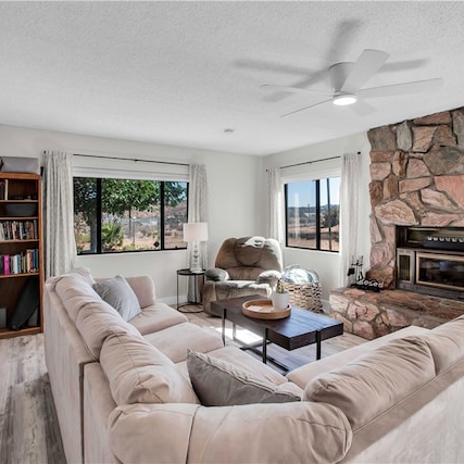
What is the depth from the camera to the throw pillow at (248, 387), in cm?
119.8
